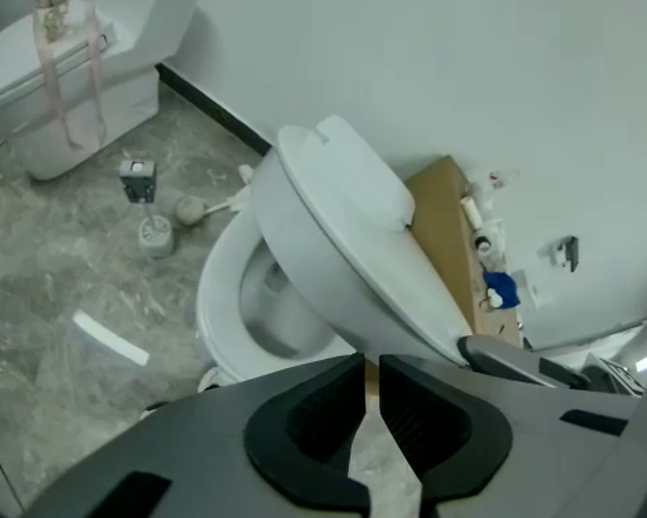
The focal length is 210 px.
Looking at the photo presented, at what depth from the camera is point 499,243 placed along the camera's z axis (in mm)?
578

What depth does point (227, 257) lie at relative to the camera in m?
0.320

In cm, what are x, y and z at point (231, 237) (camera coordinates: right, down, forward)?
(-14.8, -3.4, 33.0)

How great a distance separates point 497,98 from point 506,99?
0.032m

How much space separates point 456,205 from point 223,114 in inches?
41.96

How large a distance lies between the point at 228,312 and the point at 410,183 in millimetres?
782

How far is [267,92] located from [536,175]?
118.6 centimetres

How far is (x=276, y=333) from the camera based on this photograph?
493mm

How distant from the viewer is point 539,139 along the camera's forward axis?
454 mm

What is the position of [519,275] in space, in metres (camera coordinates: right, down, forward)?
(1.061, 0.098, 0.824)

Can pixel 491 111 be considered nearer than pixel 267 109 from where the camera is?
Yes

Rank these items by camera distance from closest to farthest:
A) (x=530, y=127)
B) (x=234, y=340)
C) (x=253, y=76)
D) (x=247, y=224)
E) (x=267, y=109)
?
1. (x=234, y=340)
2. (x=247, y=224)
3. (x=530, y=127)
4. (x=253, y=76)
5. (x=267, y=109)

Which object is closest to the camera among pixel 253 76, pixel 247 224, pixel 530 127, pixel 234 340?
pixel 234 340

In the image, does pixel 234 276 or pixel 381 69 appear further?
pixel 381 69

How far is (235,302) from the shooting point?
316mm

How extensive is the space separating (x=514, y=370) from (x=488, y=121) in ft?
2.789

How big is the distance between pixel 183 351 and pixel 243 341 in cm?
45.3

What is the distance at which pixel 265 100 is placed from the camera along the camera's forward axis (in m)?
0.745

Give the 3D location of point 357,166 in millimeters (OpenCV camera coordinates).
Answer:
(87, -250, 529)

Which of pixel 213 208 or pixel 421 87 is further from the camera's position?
pixel 213 208

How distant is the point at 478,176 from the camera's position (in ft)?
2.262

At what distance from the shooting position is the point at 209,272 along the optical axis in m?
0.307

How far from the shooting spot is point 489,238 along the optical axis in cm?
47.5
